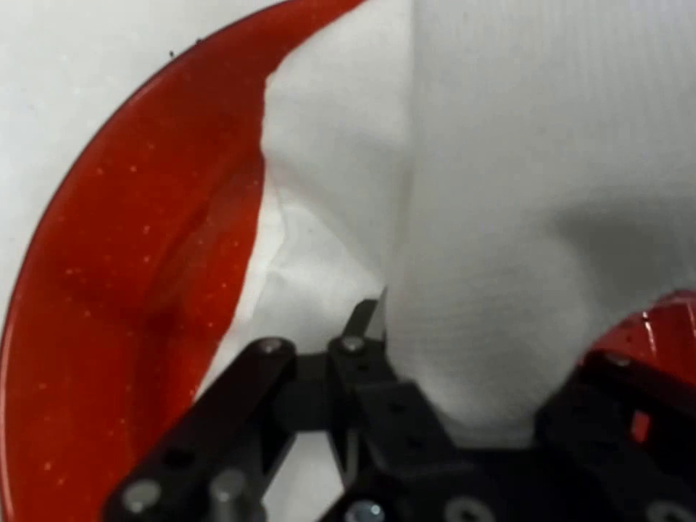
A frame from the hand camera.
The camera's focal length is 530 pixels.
Query: Looking at this photo, what's the depth of the point at 397,422? Use a full sentence.
Result: The point at 397,422 has a depth from the camera of 3.7in.
Query: How far is the plate at 98,290 from where the picture was taken? Use a full sentence.
Result: The plate at 98,290 has a depth from the camera of 6.2in.
Query: Does the point at 15,240 appear closer to the camera than the point at 335,34 in this picture?
Result: no
Query: Distance of the point at 335,34 relative to the plate at 98,290? Use a full sentence.
Result: The Euclidean distance from the plate at 98,290 to the point at 335,34 measures 4.0in.
Query: How far is the point at 25,87 from me, looking through this camera? Use a full sentence.
Result: The camera's distance to the point at 25,87 comes out to 6.6in.
Query: Find which of the point at 432,77 and the point at 115,196 lies farther from the camera. Use a full sentence.
Result: Of the point at 432,77 and the point at 115,196, the one farther from the camera is the point at 115,196.
Query: For this image, determine the depth of the point at 449,109. Use a full sentence.
Result: The depth of the point at 449,109 is 4.4in.
